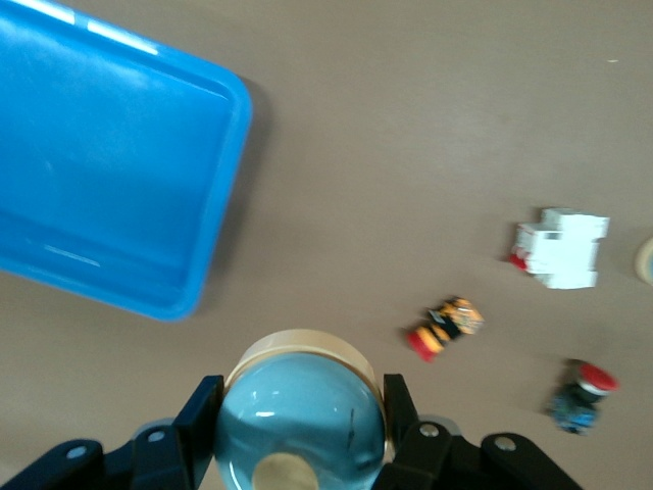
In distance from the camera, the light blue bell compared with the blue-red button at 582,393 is closer.
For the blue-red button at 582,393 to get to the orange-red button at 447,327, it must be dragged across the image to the left.
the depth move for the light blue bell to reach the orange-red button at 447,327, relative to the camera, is farther
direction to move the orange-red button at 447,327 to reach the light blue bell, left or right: left
